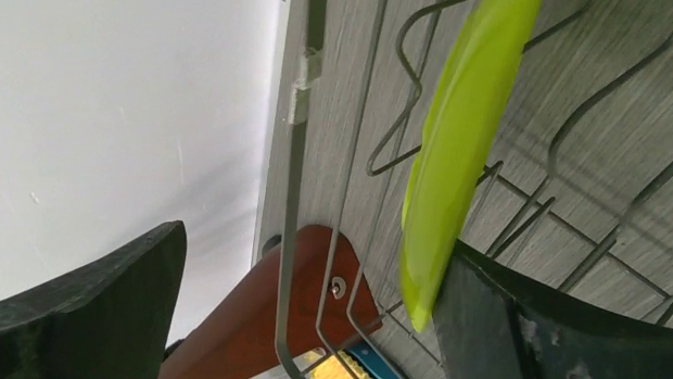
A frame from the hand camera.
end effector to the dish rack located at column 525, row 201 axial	3.1 inches.
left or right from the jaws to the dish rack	Right.
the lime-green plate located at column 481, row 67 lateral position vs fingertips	Right: 1.5 inches.
